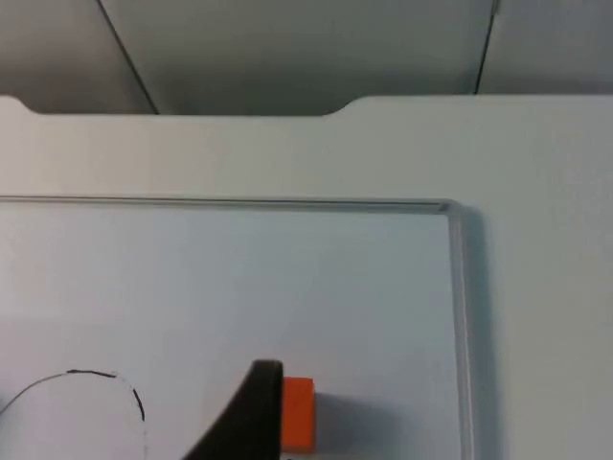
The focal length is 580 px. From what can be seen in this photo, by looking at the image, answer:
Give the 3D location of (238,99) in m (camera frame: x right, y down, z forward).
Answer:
(-0.082, -0.180, 0.710)

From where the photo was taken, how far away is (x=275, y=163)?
614 millimetres

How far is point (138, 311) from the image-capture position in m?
0.54

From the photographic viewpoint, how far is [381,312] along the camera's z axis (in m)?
0.52

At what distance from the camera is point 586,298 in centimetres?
51.0

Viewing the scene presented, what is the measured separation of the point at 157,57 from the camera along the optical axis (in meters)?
0.66

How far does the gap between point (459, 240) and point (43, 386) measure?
0.40 m

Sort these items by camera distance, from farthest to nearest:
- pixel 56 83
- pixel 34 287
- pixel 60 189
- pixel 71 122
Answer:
1. pixel 56 83
2. pixel 71 122
3. pixel 60 189
4. pixel 34 287

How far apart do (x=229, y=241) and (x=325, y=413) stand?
190 mm

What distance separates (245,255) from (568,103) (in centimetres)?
36.8

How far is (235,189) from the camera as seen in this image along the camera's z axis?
603 millimetres

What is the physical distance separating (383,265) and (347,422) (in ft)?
0.47

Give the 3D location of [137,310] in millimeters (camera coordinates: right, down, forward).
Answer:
(-156, 59, 544)

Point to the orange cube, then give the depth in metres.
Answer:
(298, 412), 0.431 metres

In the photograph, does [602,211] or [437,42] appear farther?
[437,42]

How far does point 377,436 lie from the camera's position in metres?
0.47

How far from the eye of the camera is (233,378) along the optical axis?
1.654 ft

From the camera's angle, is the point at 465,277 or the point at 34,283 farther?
the point at 34,283
